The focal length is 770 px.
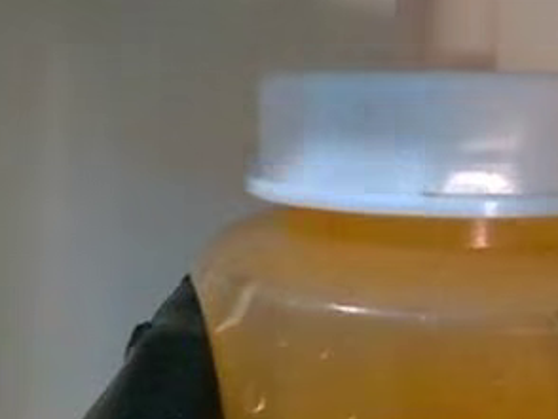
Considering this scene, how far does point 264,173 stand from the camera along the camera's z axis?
0.240ft

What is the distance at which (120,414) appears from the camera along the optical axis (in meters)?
0.06

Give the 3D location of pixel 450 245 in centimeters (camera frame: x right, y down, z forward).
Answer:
(1.4, 0.3, 6.3)

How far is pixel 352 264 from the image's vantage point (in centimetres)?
6.3

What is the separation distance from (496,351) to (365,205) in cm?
1.6

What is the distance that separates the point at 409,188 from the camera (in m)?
0.06

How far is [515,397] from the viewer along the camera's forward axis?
0.190 feet

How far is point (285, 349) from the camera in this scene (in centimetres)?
6.2

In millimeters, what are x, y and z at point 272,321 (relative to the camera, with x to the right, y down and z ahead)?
(0, 9, 63)

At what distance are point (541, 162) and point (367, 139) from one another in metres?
0.02

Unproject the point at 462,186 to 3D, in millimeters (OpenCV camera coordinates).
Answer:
(15, -2, 63)

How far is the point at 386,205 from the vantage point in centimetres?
6.3

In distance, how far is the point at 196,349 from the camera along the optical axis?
0.223 feet

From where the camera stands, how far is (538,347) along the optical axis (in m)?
0.06

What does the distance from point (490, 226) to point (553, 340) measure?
0.01 m
